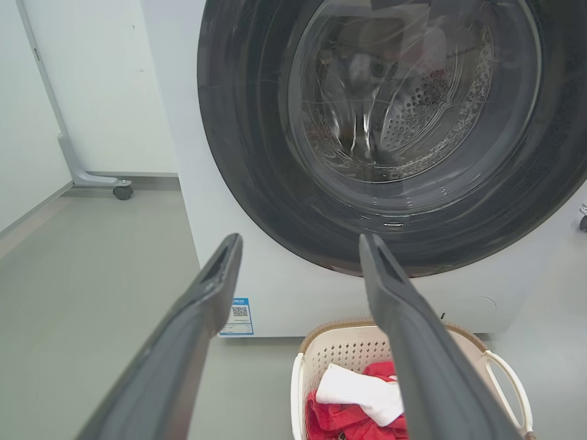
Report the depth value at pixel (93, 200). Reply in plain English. 1118 millimeters.
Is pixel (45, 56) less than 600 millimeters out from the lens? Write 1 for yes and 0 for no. 0
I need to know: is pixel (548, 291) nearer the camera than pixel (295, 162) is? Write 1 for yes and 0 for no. 0
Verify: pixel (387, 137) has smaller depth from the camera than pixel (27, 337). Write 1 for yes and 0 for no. 1
